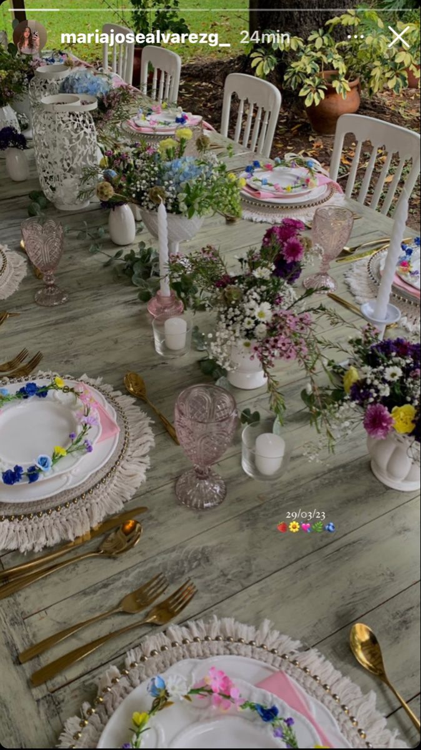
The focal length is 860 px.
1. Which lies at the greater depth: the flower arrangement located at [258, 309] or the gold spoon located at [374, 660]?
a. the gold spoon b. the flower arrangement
b. the flower arrangement
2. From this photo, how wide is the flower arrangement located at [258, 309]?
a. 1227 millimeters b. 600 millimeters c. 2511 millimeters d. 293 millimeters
d. 293 millimeters
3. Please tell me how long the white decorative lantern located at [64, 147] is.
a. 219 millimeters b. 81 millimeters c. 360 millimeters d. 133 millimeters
a. 219 millimeters
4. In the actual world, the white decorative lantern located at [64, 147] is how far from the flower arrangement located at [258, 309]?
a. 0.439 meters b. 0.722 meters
b. 0.722 meters
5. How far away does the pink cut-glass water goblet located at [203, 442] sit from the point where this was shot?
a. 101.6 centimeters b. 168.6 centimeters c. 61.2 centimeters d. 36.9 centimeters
a. 101.6 centimeters
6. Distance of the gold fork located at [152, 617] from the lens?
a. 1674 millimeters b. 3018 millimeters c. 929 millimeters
c. 929 millimeters
